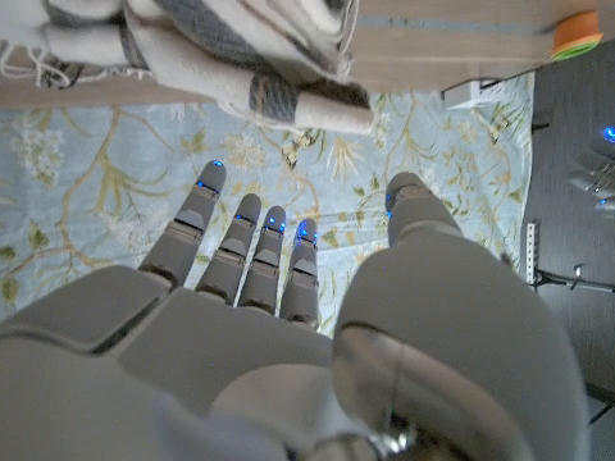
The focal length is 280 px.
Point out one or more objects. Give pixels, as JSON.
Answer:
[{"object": "scarf", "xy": [197, 51]}]

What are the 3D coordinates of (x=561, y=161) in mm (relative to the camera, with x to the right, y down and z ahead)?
(1421, -354, 1771)

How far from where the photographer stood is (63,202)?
43.9cm

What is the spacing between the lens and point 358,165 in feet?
2.307

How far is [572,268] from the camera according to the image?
5.965 feet

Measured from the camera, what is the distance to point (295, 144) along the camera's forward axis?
24.60 inches

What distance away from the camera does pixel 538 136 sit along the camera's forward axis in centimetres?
183.4

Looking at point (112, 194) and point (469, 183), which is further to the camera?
point (469, 183)

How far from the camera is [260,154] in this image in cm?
59.0

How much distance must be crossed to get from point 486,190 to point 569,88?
4.254 ft

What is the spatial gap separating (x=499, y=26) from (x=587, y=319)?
199.5 cm

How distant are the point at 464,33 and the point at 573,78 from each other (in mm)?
1737

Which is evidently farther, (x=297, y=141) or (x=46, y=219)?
(x=297, y=141)

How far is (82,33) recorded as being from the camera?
0.818ft

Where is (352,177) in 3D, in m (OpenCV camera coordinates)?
(0.104, -0.116, 0.698)

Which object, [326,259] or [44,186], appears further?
[326,259]

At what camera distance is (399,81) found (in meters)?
0.650

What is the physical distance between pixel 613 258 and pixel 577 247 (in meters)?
0.142
